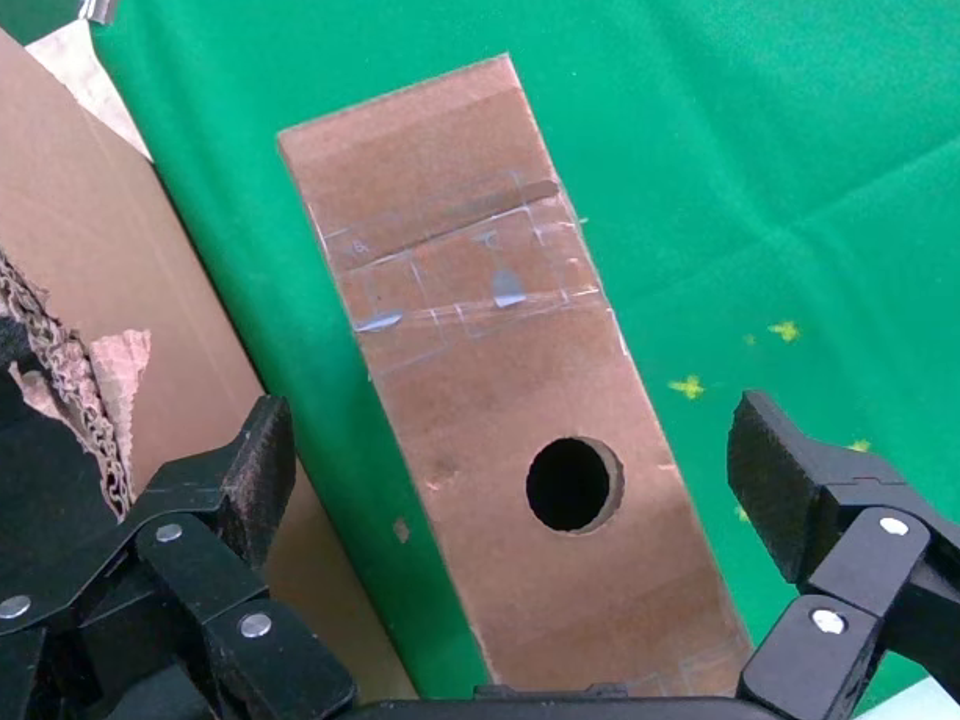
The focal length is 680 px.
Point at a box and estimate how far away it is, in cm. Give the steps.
Location: (506, 420)
Endpoints: (401, 453), (632, 360)
Apparent size = sqrt((632 - 401)**2 + (453 - 360)**2) = 249 px
Actual size ~ 5.4 cm
Distance = focal length * actual size / apparent size = 680 * 5.4 / 249 = 14.7 cm
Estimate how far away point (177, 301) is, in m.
0.294
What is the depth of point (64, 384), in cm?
17.4
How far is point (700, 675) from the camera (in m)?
0.151
